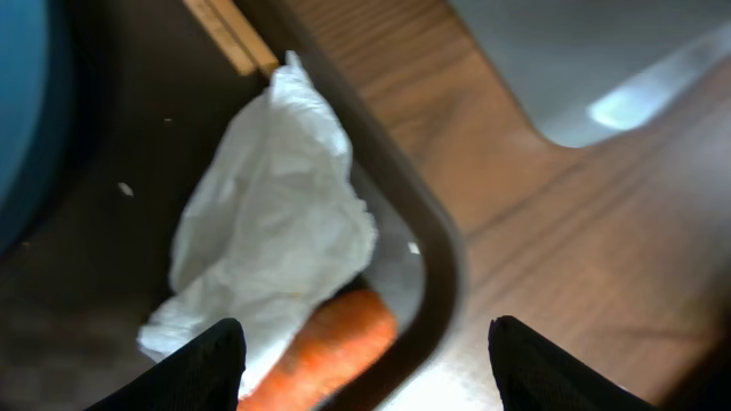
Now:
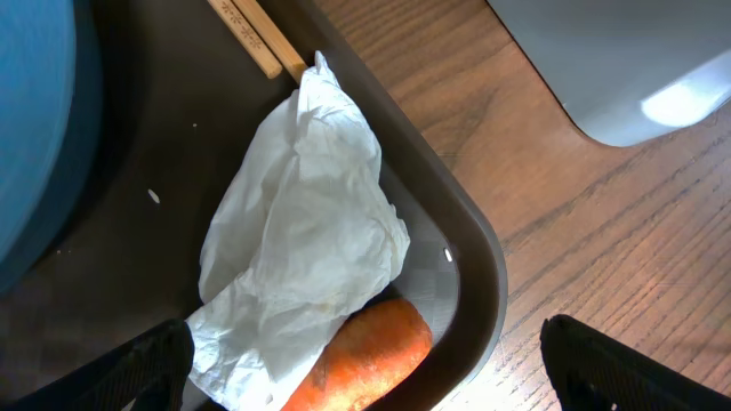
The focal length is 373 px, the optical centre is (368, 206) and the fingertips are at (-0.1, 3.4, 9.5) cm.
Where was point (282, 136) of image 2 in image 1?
[254, 132]
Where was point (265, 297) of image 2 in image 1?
[237, 286]
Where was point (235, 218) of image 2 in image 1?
[208, 211]
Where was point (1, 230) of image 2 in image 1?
out of view
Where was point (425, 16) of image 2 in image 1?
[395, 20]
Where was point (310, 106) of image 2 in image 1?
[281, 104]
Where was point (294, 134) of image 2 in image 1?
[265, 130]
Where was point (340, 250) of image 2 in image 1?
[310, 241]
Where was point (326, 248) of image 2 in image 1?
[296, 239]
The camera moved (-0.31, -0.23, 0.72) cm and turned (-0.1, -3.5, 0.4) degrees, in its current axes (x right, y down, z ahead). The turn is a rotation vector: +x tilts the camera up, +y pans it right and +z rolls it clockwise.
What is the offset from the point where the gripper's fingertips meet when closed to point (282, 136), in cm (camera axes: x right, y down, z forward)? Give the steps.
Same point in image 1: (254, 132)
Lens distortion: small
With the camera's turn undone = (254, 132) rotated by (0.1, 3.5, -0.4) degrees = (278, 133)
Parallax in x = 278 − 282 = -4 px, too small to triangulate
Depth by eye ≈ 13.6 cm
Right of the camera = (x − centre x) × depth / focal length = (282 − 368) × 13.6 / 373 = -3.1 cm
Down from the camera = (y − centre y) × depth / focal length = (136 − 206) × 13.6 / 373 = -2.6 cm
Offset = (right, down, depth) − fingertips = (-3.1, -2.6, 13.6) − (-0.1, 3.4, 9.5) = (-3.0, -6.0, 4.1) cm
Between the fingers? no
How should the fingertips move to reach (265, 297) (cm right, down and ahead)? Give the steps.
Same point in image 1: (237, 286)
Lens distortion: small
With the camera's turn undone = (237, 286) rotated by (0.1, 3.5, -0.4) degrees = (263, 285)
Parallax in y = 285 − 297 = -12 px
Pixels from centre = 285 − 206 = 79 px
Depth = (focal length × move down − pixels from centre × move ahead) / parallax = (373 × (-0.23) − 79 × 0.72) / (-12) = (-85.79 − 56.88) / (-12) = -142.67 / (-12) = 11.9 cm
Right of the camera = (x − centre x) × depth / focal length = (265 − 368) × 11.9 / 373 = -3.3 cm
Down from the camera = (y − centre y) × depth / focal length = (297 − 206) × 11.9 / 373 = 2.9 cm
Offset = (right, down, depth) − fingertips = (-3.3, 2.9, 11.9) − (-0.1, 3.4, 9.5) = (-3.2, -0.5, 2.4) cm
Between the fingers? no
